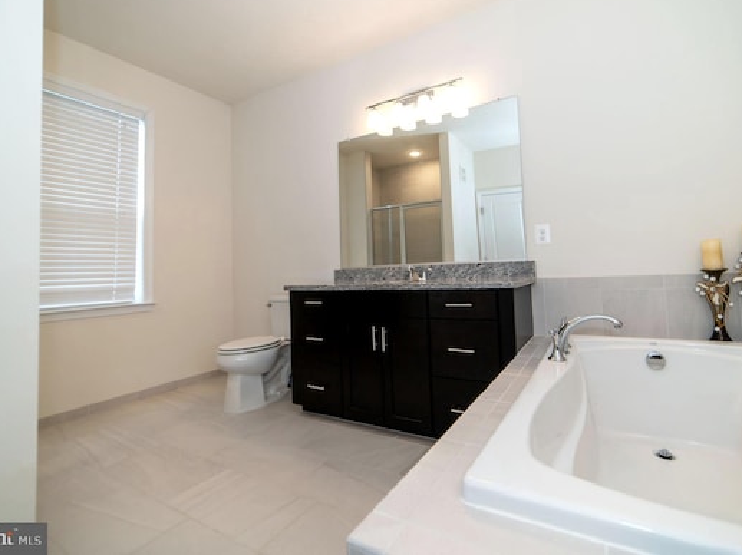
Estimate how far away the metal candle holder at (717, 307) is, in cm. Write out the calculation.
Edges: (712, 269), (714, 341)
Physical span ≈ 32.9 cm
Apparent span = √((714 - 712)² + (341 - 269)²) = 72 px
Focal length ≈ 330 px
Depth = focal length × physical span / apparent span = 330 × 32.9 / 72 = 150.8 cm
